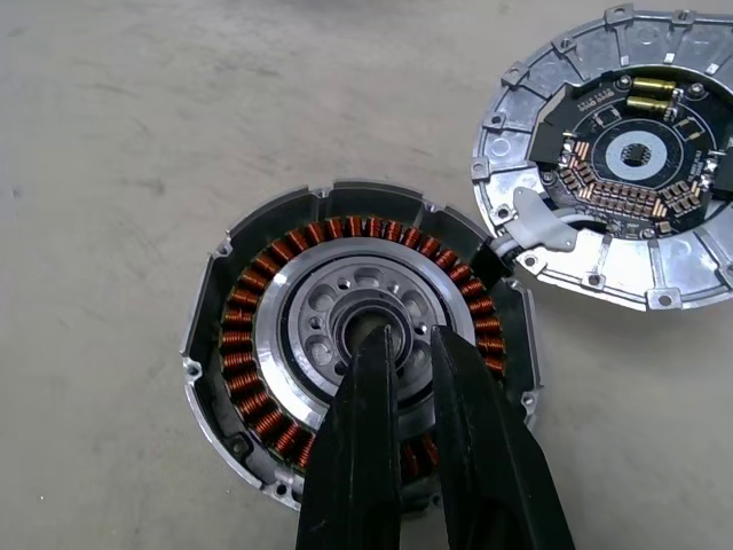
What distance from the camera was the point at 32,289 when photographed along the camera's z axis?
0.366ft

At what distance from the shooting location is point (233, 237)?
10.3 cm

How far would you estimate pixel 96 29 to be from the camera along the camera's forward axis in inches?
6.37

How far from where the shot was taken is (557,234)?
0.102 metres

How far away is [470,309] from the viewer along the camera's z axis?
0.345ft

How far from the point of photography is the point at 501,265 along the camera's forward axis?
0.106 meters

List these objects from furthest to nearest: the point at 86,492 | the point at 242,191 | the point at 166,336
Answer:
the point at 242,191
the point at 166,336
the point at 86,492

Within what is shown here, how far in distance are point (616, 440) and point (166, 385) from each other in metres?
0.107

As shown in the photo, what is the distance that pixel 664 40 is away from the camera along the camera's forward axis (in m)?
0.104

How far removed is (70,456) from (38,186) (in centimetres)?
7.7

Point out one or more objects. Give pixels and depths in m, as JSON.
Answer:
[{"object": "motor housing", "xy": [235, 344], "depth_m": 0.096}, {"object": "spoked rotor", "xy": [321, 309], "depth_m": 0.103}, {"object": "lid", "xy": [617, 160], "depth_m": 0.105}]

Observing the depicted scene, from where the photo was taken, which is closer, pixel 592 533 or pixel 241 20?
pixel 592 533

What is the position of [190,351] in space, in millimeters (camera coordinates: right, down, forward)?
(-33, 15, 89)

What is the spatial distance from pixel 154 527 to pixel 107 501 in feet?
0.037

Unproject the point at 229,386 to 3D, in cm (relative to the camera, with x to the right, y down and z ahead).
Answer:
(-2.6, 2.3, 9.2)

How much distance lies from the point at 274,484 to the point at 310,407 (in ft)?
0.054

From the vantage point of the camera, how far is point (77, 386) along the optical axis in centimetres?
10.1

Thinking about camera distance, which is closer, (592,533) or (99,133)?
(592,533)
